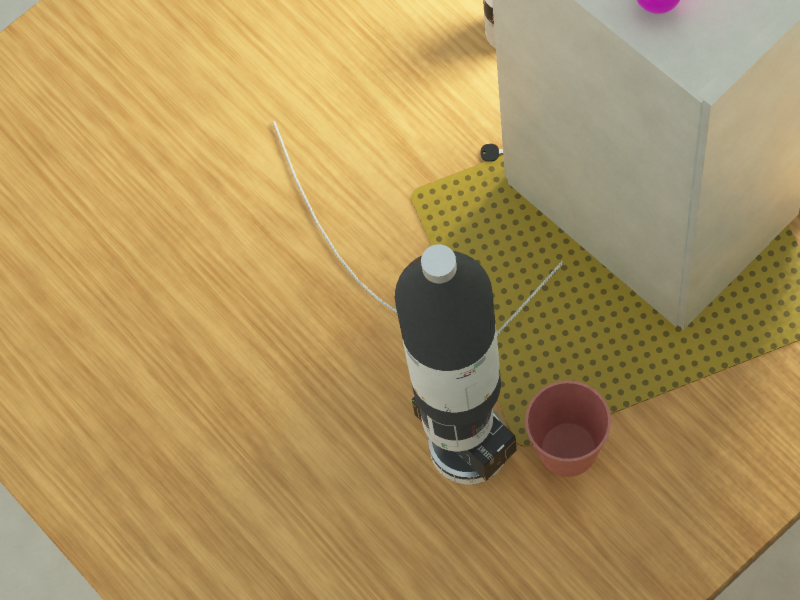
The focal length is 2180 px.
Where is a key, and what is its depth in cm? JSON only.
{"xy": [490, 152], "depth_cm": 247.4}
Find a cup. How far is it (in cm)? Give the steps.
Position in the image: (568, 426)
Edge pixels: (550, 385), (590, 465)
Size in the image = √((590 - 550)² + (465 - 385)²) = 89 px
Actual size ≈ 9.3 cm
Distance from the camera = focal length · actual size / size in the image = 2180 · 9.3 / 89 = 227.8 cm
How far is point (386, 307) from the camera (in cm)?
241.8
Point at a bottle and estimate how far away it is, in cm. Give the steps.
Position in the image: (449, 335)
Edge pixels: (402, 339), (495, 330)
Size in the image = √((495 - 402)² + (339 - 330)²) = 93 px
Actual size ≈ 8.6 cm
Distance from the camera = focal length · actual size / size in the image = 2180 · 8.6 / 93 = 201.6 cm
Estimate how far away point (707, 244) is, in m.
2.206
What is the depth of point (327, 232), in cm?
245.8
